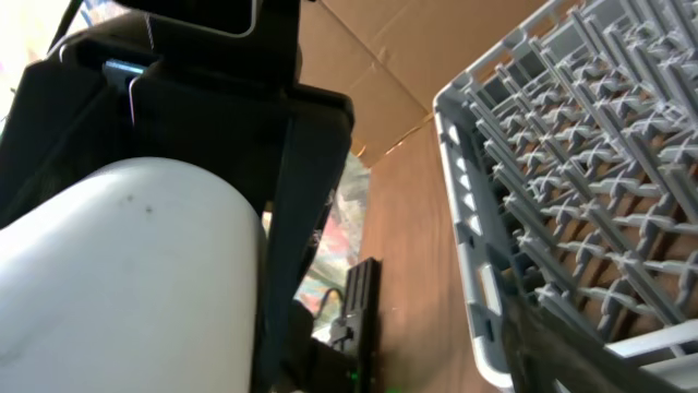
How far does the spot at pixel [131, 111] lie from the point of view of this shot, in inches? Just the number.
4.5
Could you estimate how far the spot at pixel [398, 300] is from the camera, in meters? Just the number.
0.508
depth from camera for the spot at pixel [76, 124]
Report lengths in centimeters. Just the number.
9.4
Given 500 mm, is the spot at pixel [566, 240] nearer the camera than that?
yep
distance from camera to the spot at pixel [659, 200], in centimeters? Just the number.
30.6
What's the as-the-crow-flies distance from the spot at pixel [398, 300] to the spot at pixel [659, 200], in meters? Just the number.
0.318
